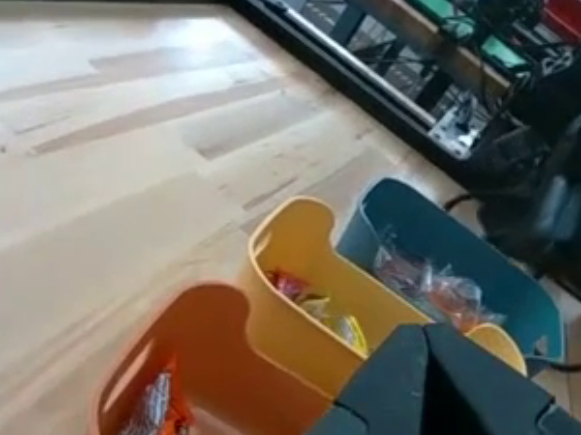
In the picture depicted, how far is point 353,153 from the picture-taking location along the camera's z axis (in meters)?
0.61

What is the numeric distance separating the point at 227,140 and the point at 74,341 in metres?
0.25

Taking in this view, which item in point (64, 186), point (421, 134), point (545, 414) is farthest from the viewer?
point (421, 134)

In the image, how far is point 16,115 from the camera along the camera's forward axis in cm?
37.9

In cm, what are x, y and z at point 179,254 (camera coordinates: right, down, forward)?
(-6.0, 2.1, 35.6)

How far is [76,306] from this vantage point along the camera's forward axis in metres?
0.29

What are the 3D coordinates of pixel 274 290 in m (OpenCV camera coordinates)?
(-0.006, 0.031, 0.263)

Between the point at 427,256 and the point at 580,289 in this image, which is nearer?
the point at 427,256

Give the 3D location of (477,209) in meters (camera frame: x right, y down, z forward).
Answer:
(0.209, -0.009, 0.684)

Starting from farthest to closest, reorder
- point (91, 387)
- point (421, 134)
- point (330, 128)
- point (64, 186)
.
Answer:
point (421, 134), point (330, 128), point (64, 186), point (91, 387)

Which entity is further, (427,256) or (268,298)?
(427,256)

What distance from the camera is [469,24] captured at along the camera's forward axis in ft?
6.00

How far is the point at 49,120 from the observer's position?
15.39 inches

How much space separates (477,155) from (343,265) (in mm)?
421

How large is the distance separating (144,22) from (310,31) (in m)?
0.28

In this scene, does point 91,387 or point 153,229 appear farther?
point 153,229

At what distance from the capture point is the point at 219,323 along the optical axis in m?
0.26

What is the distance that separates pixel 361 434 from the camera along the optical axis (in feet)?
0.21

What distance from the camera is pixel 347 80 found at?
29.47 inches

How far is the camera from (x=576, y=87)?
622 mm

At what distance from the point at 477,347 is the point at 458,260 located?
36.3cm

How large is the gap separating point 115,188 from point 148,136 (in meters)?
0.07

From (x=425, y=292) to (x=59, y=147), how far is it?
9.36 inches
